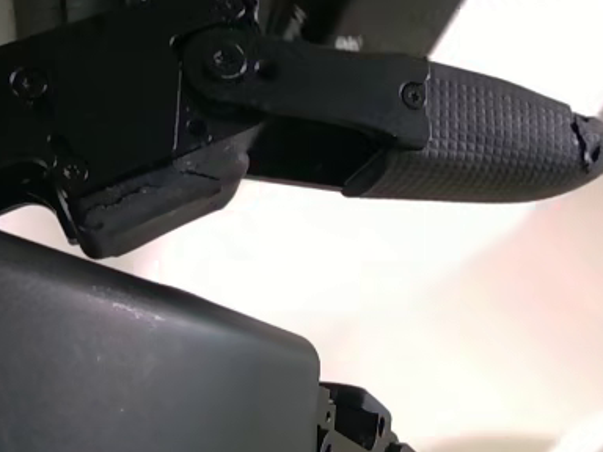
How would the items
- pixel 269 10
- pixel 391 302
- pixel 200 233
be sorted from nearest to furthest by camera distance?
pixel 269 10, pixel 200 233, pixel 391 302

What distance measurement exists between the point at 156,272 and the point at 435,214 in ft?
1.310

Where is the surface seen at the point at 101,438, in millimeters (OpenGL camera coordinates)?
(-22, -24, -69)

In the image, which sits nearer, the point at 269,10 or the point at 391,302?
the point at 269,10

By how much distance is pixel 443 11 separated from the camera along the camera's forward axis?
0.312 m

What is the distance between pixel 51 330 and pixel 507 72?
0.541 meters

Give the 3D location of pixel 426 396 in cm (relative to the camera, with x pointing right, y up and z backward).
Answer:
(19.6, -26.8, -100.3)

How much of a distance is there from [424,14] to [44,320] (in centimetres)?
28.1

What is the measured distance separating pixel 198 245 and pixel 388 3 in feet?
0.680

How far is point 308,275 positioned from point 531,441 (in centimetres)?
61.6

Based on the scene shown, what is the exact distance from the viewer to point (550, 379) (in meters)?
1.040

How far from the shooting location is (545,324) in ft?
3.575

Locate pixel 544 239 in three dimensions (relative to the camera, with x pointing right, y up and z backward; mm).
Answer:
(455, -23, -1184)

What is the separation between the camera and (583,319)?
3.622ft

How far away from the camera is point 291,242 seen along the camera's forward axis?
0.509 metres

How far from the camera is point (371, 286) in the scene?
0.757 m

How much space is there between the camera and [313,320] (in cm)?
71.1

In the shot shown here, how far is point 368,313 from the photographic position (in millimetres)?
844

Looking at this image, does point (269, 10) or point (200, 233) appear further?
point (200, 233)

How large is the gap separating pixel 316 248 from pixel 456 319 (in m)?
0.586

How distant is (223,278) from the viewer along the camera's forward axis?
0.478 meters

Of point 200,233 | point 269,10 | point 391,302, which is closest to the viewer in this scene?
point 269,10
